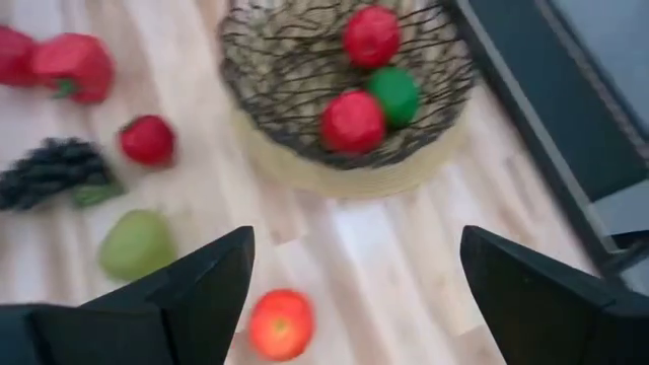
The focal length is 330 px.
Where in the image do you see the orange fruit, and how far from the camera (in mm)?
[281, 323], 337 mm

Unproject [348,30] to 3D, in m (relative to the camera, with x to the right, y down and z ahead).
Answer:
(0.027, -0.216, 0.460)

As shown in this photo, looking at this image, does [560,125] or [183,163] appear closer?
[183,163]

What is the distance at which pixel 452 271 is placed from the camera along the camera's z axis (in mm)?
438

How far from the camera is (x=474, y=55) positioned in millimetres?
548

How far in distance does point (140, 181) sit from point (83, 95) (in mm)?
140

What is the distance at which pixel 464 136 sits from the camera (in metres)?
0.504

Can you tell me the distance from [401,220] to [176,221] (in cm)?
29.5

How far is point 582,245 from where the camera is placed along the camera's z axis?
46.6 centimetres

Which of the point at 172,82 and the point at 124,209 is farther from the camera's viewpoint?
the point at 172,82

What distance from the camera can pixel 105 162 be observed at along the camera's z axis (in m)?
0.411

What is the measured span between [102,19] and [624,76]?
6.716ft

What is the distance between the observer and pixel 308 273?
0.418 metres

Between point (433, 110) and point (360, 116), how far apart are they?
128 mm

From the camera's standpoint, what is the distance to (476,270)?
96 mm

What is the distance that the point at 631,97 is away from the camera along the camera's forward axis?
1.505 m

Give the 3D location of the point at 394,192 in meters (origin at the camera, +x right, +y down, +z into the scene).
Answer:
(0.093, 0.010, 0.464)

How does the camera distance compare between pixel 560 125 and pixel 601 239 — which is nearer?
pixel 601 239
